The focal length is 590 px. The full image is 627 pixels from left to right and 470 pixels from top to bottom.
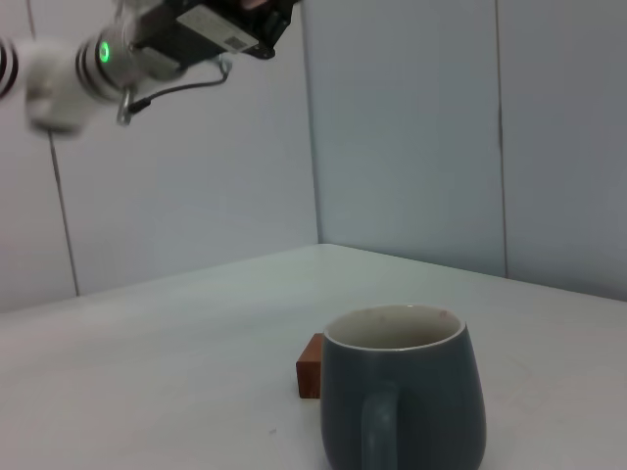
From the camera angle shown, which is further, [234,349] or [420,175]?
[420,175]

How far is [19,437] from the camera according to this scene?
1.432 ft

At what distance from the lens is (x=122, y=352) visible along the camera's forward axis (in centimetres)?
59.6

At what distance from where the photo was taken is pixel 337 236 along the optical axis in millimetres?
1028

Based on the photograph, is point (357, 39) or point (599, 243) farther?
point (357, 39)

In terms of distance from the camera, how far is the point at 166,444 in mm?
408

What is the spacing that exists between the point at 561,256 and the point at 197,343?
42.5 centimetres

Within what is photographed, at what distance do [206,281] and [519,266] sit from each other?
1.412ft

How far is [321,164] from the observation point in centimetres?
102.2

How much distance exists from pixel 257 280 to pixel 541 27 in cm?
47.9

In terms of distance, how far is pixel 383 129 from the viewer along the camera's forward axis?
0.890 meters

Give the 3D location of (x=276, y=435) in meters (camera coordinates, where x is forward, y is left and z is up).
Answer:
(0.406, 0.029, -0.136)

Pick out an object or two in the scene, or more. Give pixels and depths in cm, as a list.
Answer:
- grey cup (404, 393): 29.5 cm

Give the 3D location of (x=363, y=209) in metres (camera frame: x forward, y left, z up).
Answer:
(0.961, -0.071, 0.044)

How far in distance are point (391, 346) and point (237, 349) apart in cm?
25.0

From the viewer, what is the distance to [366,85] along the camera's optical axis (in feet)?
2.948

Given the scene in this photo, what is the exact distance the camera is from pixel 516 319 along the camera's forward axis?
23.32 inches
